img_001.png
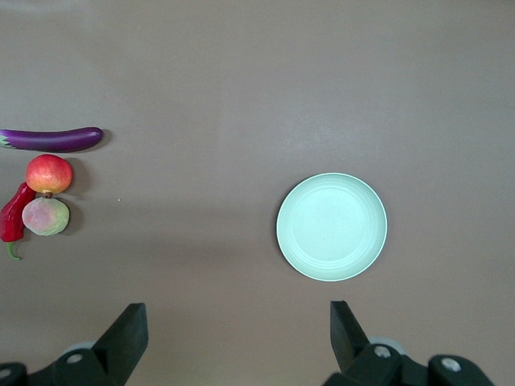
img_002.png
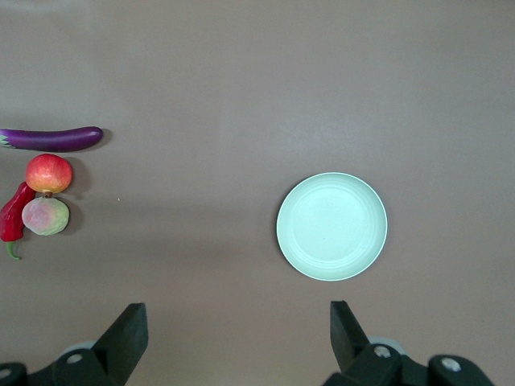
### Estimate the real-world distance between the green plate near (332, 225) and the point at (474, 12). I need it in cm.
approximately 50.6 centimeters

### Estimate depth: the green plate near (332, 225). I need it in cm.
approximately 64.6 centimeters

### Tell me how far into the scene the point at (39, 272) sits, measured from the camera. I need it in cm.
approximately 67.7 centimeters

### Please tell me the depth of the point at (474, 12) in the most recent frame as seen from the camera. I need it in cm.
approximately 61.0 centimeters

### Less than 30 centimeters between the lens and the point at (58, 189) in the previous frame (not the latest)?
no

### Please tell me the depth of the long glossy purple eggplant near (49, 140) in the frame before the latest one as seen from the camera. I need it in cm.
approximately 62.1 centimeters

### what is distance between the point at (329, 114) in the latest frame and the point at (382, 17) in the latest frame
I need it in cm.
approximately 21.5 centimeters

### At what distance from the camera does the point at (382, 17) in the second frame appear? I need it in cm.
approximately 61.3 centimeters

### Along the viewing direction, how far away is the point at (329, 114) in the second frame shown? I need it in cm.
approximately 63.3 centimeters

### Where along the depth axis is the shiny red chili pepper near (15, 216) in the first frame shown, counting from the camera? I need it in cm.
approximately 61.8 centimeters

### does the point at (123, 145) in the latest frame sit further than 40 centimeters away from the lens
yes

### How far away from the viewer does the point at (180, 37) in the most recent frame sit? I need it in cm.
approximately 62.4 centimeters

